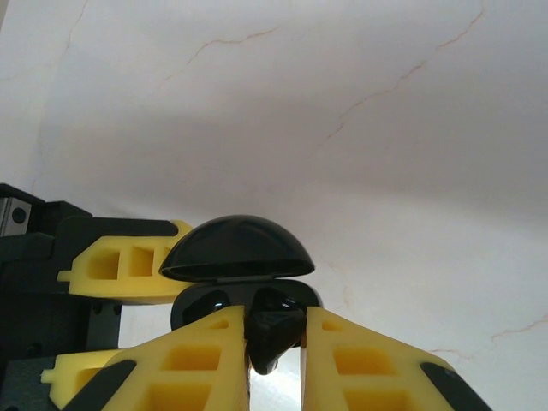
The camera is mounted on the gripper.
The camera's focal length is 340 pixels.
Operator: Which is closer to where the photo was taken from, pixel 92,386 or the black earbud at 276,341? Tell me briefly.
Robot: Should be pixel 92,386.
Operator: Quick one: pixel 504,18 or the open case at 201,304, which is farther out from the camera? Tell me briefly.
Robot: Pixel 504,18 is deeper.
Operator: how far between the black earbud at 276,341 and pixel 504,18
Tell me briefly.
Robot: I'd say 9 inches.
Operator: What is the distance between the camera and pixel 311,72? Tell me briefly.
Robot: About 10 inches.
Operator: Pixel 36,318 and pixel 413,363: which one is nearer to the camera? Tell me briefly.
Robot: Pixel 413,363.
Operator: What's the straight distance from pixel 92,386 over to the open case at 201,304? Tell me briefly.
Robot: About 2 inches, straight-line.
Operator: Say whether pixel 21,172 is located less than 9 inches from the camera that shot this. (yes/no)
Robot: no
